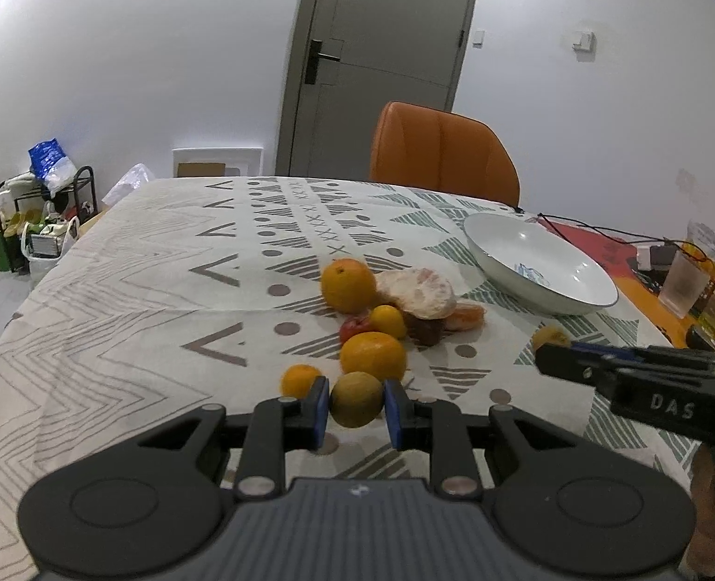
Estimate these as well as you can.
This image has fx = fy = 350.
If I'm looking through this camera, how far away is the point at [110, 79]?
The point at [110, 79] sits about 1110 millimetres away.
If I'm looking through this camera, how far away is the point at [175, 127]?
The point at [175, 127] sits about 1376 millimetres away.
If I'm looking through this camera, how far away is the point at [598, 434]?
The point at [598, 434] sits about 191 millimetres away.
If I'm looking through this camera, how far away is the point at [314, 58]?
The point at [314, 58] sits about 1377 millimetres away.
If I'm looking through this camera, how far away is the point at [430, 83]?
The point at [430, 83] sits about 1575 millimetres away.
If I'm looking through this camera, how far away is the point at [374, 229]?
The point at [374, 229] sits about 406 millimetres away.
